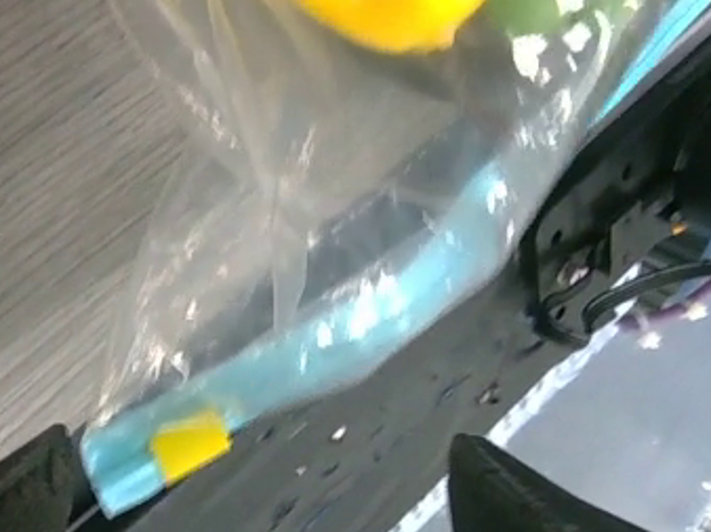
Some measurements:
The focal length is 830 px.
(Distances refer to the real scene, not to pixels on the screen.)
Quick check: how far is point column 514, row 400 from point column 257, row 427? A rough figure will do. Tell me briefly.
Somewhere around 138 millimeters.

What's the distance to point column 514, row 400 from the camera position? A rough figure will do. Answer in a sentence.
Point column 514, row 400 sits about 344 millimeters away.

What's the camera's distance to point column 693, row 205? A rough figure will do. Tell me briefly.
Roughly 325 millimeters from the viewpoint.

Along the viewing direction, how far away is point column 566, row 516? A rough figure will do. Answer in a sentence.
It's 100 millimeters away.

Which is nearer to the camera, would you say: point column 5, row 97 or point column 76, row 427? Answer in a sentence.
Point column 5, row 97 is nearer the lens.

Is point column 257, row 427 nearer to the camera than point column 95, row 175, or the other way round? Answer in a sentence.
Point column 95, row 175 is closer to the camera.

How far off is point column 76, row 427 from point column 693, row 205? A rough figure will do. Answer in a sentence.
It comes to 243 millimeters.

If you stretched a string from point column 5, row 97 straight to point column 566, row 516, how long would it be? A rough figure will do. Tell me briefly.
Best guess: 121 millimeters.

